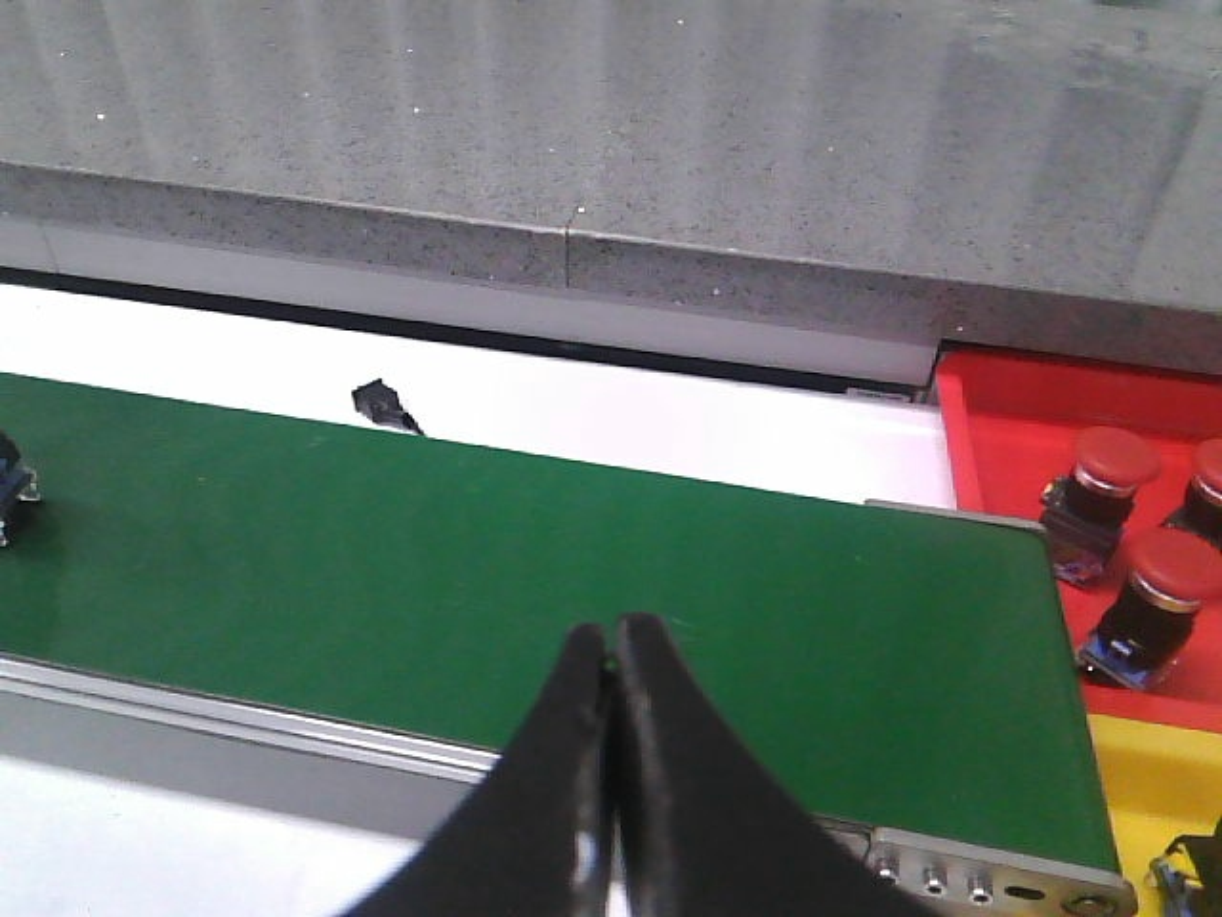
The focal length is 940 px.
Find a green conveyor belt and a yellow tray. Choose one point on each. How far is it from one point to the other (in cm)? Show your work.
Green conveyor belt: at (379, 577), depth ≈ 37.0 cm
Yellow tray: at (1159, 772), depth ≈ 36.9 cm
Gap across the image ≈ 31.4 cm
Depth gap = 37.0 - 36.9 = 0.1 cm
Total distance = √(gap across the image² + depth gap²) = √(31.4² + 0.1²) = 31.4 cm
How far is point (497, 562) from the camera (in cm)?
37.9
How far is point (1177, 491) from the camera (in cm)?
51.8
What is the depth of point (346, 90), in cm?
69.8
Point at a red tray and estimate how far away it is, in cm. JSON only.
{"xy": [1016, 411], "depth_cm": 56.3}
